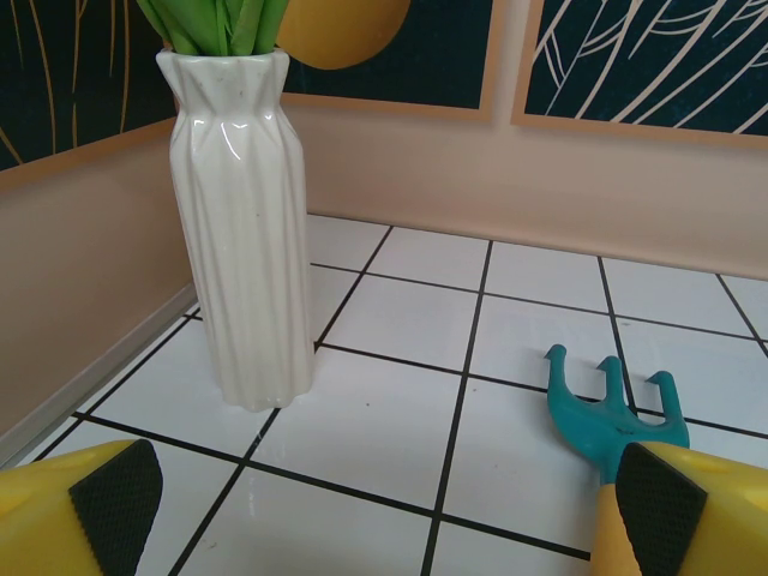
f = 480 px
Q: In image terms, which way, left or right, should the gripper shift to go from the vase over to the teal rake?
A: right
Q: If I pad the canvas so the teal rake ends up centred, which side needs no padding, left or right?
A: left
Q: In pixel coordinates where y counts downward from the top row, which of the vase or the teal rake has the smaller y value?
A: the vase
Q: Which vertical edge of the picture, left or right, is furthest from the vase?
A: right
